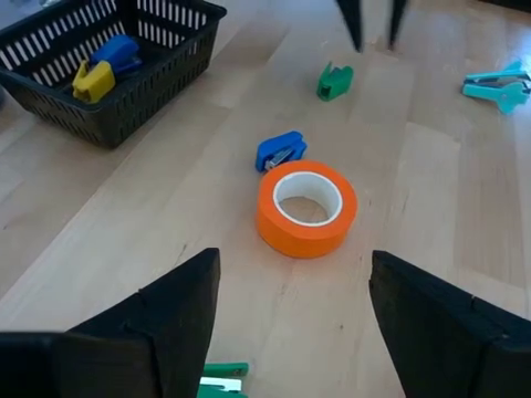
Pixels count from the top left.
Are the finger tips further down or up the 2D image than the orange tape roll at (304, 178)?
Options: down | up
down
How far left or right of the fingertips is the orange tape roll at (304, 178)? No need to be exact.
Right by 19 millimetres.
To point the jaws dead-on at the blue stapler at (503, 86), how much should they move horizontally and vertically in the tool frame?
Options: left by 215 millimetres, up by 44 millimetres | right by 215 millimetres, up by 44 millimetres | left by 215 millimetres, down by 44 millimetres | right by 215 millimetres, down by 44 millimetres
right by 215 millimetres, up by 44 millimetres
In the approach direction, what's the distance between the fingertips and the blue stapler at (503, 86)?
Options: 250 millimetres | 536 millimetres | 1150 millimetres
250 millimetres
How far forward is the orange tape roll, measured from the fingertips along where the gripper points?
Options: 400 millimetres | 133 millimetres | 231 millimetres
133 millimetres
